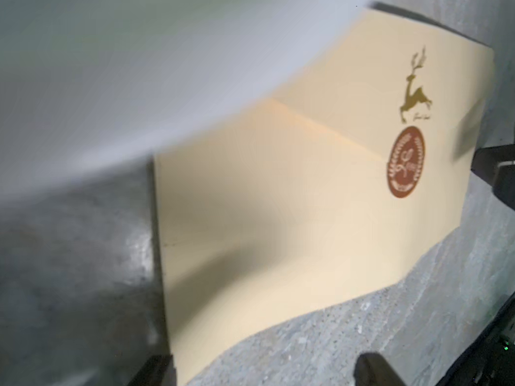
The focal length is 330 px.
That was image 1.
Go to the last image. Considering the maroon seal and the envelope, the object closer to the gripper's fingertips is the envelope.
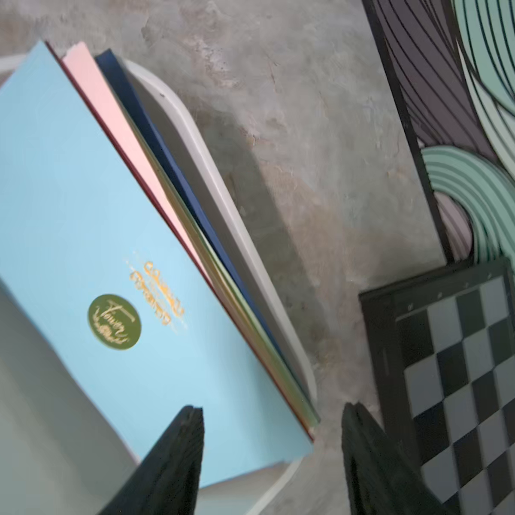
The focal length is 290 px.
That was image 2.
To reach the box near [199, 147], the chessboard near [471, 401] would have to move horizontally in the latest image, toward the left.
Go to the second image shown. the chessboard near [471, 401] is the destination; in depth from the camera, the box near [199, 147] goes farther
